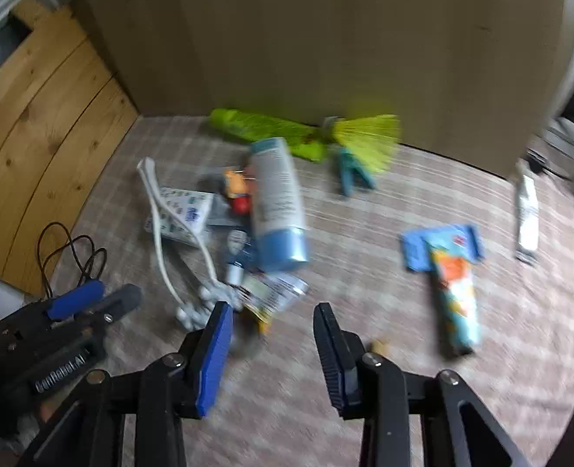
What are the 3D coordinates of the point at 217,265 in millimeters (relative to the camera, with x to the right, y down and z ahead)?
(-67, 31, 252)

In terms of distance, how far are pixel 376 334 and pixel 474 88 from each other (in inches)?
9.29

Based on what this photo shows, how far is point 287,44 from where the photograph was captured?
0.208 meters

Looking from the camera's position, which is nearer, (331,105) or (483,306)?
(483,306)

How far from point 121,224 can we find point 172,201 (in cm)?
10.5

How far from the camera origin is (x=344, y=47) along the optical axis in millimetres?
195

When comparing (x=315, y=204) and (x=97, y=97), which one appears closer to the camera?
(x=315, y=204)

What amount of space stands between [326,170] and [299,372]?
0.633ft

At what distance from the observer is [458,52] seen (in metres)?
0.153

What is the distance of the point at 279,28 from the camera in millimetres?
194

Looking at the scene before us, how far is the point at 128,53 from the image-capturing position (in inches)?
9.91

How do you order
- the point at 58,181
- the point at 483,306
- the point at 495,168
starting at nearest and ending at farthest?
the point at 483,306, the point at 495,168, the point at 58,181

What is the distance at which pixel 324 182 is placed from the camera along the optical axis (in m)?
0.264

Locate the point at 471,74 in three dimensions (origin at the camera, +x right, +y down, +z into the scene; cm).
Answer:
(16.4, -13.9, 16.4)

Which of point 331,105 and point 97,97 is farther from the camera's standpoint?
point 97,97

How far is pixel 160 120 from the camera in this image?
1.199 feet

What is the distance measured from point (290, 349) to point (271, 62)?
26.8 cm

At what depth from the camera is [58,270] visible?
0.977 feet

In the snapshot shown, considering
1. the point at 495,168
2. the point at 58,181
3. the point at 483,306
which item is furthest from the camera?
the point at 58,181

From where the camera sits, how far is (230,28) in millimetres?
202

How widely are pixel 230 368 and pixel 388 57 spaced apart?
0.308 m

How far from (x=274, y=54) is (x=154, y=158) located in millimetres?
217

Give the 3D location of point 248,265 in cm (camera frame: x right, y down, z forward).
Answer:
(-3.3, 2.8, 23.3)
